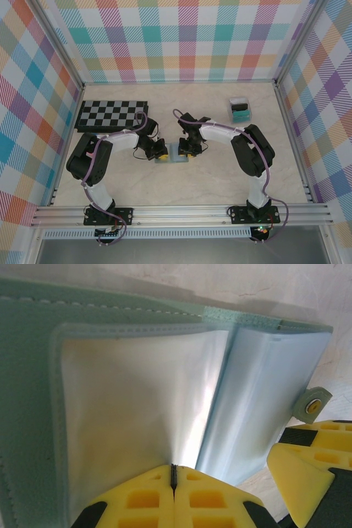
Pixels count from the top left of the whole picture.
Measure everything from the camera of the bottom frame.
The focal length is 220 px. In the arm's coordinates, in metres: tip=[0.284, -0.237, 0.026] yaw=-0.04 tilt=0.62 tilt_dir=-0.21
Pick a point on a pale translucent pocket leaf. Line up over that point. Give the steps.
Pale translucent pocket leaf: at (137, 401)
Spot straight below the gripper: (162, 464)
Error right in the picture ≈ -0.010 m
Error up in the picture ≈ 0.039 m
Picture right, in the arm's axes = (cos(yaw), sin(yaw)) = (cos(-0.04), sin(-0.04)) = (0.999, -0.040)
Picture up, in the arm's axes = (-sin(yaw), cos(yaw)) = (0.040, 0.999)
Move = error right × picture right + error up × picture up = -0.010 × (0.999, -0.040) + 0.039 × (0.040, 0.999) = (-0.008, 0.039) m
Goal = tip + move = (0.284, -0.237) + (-0.008, 0.039) = (0.276, -0.198) m
Length of the move = √((-0.008)² + 0.039²) = 0.040 m
Lined up to begin with (within 0.02 m)? 0.040 ≥ 0.02, so no
